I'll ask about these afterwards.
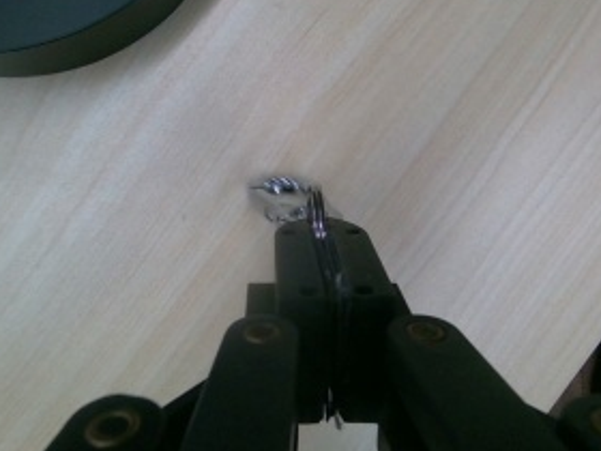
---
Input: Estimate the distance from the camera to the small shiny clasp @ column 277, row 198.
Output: 16.1 cm
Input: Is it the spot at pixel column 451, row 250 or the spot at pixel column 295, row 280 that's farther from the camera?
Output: the spot at pixel column 451, row 250
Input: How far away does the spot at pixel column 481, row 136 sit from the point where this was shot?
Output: 17.6 cm
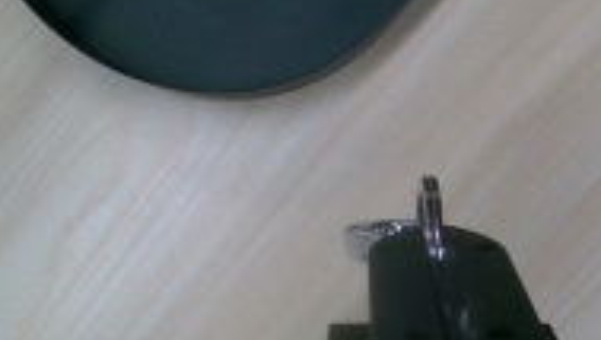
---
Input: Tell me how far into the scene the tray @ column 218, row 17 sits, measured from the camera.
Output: 25.3 cm
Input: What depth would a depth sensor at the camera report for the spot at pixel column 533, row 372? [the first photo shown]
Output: 18.9 cm
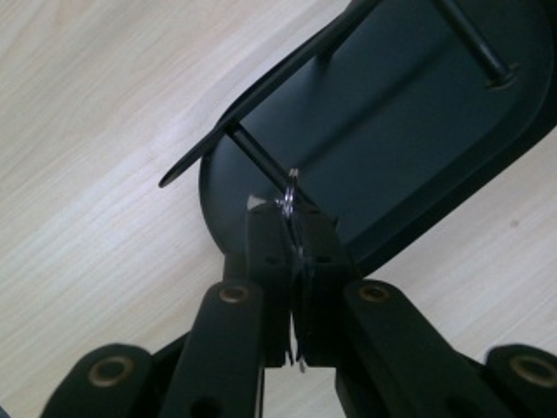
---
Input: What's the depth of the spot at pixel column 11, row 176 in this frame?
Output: 26.7 cm
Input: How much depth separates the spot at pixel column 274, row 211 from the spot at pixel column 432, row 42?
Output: 16.1 cm
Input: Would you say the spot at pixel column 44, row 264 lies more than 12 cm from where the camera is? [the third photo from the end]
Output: yep
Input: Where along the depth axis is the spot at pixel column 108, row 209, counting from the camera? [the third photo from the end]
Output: 15.2 cm
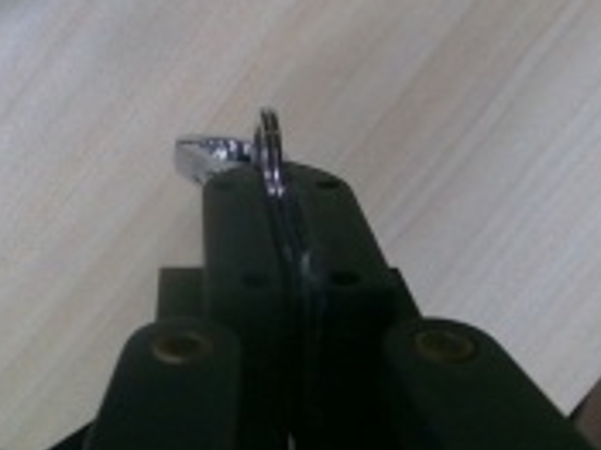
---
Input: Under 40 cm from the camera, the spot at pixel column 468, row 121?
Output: yep
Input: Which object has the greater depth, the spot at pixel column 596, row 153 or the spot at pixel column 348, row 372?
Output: the spot at pixel column 596, row 153
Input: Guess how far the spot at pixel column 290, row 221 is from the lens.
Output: 10.5 cm
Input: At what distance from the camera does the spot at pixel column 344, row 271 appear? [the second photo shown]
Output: 25.2 cm
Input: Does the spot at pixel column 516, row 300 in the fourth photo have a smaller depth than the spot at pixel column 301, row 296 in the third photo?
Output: nope
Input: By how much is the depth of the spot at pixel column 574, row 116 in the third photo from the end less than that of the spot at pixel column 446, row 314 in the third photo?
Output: 5.8 cm
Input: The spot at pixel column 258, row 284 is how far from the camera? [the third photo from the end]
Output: 25.4 cm
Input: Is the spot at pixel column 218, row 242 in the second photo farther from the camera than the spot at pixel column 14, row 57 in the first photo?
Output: yep
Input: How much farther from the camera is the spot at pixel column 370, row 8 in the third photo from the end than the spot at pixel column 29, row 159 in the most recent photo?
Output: 5.1 cm
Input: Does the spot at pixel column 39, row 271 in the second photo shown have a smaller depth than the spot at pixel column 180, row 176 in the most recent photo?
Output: nope
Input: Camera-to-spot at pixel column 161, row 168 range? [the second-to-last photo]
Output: 27.8 cm
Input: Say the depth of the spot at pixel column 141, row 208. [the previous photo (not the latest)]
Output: 27.8 cm
